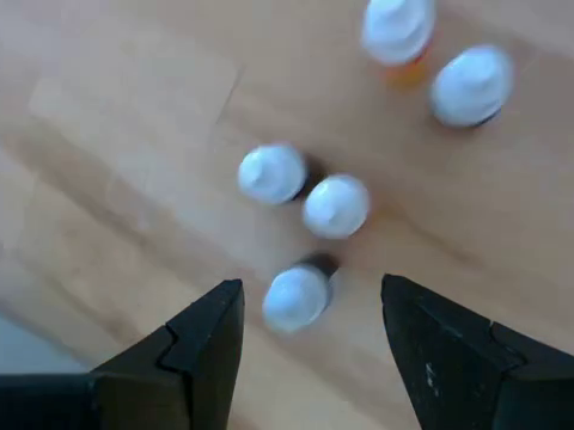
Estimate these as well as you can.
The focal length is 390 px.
Q: Estimate the distance that separates the spot at (x=203, y=238) and the spot at (x=449, y=137). I need it in centimetres.
A: ~10.3 centimeters
Q: How far into the scene is the spot at (x=413, y=203), counting from the camera? I need it in centimetres.
A: 13.9 centimeters from the camera.
Q: Roughly how far is the spot at (x=270, y=249) from the spot at (x=194, y=92) in the actual scene? I need it in centimetres.
A: 7.3 centimeters
Q: Which is the more faraway one, the spot at (x=203, y=238) or the spot at (x=284, y=280)?
A: The more distant is the spot at (x=203, y=238).
Q: Checking: how far is the spot at (x=449, y=137) from my camera right now? I need it in centimetres.
A: About 13.4 centimeters.
Q: How do the spot at (x=194, y=92) and the spot at (x=550, y=65) compare, which is closer to the camera?
A: The spot at (x=550, y=65) is nearer.
Q: Depth to the spot at (x=270, y=249), please. I need it in centimetres.
A: It's roughly 15.7 centimeters from the lens.
